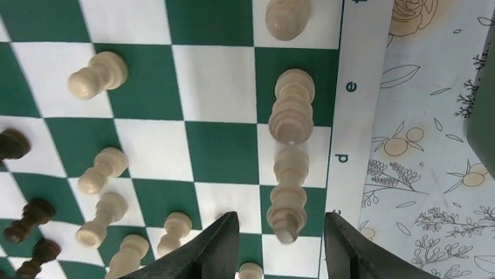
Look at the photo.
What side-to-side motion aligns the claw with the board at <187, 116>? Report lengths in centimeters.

4.6 centimeters to the left.

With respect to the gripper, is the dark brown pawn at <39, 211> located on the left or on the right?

Left.

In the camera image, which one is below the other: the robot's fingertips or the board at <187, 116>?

The robot's fingertips.

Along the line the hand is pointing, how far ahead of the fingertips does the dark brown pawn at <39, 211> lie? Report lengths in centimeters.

3.7 centimeters.

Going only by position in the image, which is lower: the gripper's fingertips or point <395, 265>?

Point <395, 265>.

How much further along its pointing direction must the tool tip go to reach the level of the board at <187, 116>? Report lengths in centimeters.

5.4 centimeters.

